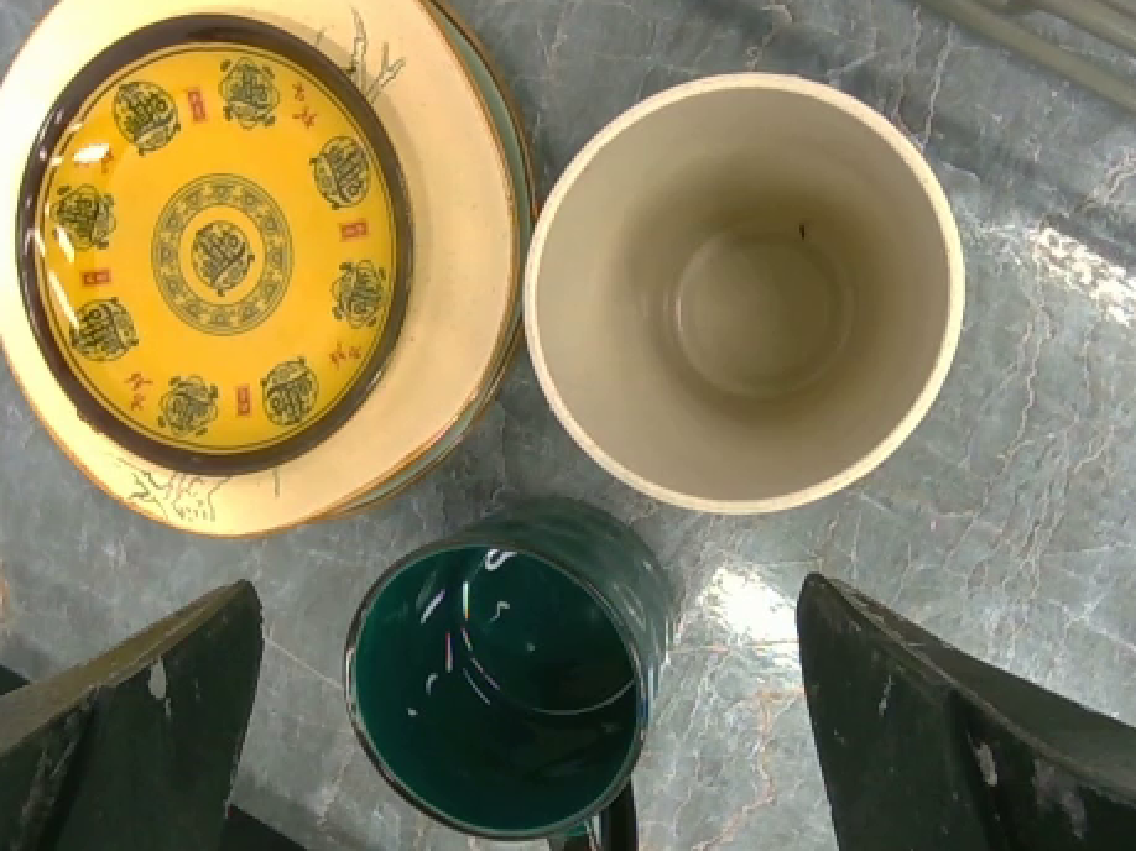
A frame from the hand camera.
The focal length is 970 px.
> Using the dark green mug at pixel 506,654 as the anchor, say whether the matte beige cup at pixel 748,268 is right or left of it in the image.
right
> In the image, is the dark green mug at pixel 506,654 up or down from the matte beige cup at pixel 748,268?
down
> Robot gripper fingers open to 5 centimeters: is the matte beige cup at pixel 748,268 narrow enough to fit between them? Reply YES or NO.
NO
